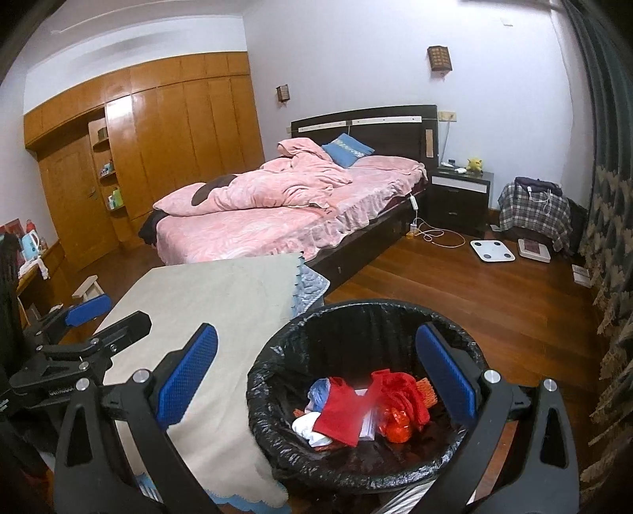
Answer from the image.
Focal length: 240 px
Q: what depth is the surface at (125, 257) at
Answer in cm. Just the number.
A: 242
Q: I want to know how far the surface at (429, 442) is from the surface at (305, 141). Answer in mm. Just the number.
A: 1934
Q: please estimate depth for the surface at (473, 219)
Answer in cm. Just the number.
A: 155
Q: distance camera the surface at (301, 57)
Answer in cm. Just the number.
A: 225
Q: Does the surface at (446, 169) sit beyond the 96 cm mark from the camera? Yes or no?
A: Yes.
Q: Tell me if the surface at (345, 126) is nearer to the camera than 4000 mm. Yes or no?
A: Yes.
